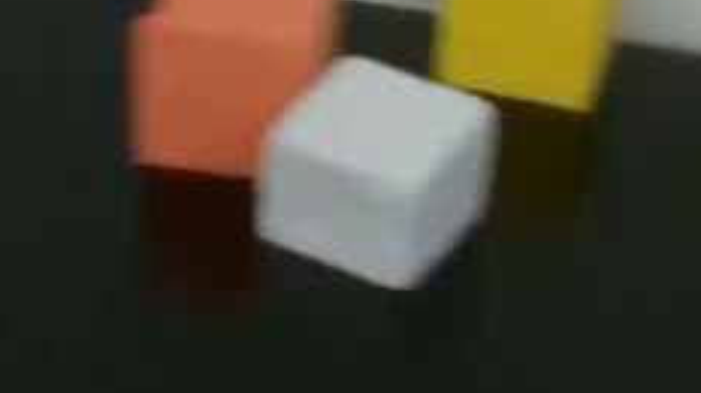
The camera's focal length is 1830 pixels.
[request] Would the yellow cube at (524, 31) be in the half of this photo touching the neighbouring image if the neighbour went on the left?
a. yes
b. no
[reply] b
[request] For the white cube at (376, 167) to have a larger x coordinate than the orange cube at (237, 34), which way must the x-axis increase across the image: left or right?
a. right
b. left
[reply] a
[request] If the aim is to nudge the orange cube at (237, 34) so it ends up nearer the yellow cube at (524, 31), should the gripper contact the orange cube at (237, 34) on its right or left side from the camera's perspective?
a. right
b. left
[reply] b
